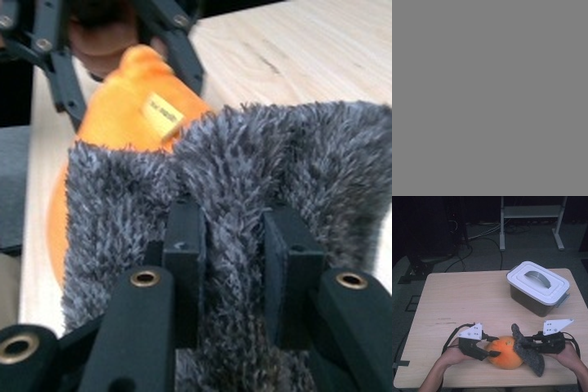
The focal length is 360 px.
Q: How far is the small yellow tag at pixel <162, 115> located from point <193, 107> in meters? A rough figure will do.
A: 0.02 m
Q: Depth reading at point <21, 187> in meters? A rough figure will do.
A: 1.33 m
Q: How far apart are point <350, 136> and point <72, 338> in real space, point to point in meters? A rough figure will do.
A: 0.08 m
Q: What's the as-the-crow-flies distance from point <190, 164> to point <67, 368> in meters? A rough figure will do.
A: 0.05 m
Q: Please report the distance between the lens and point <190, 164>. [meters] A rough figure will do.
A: 0.09 m
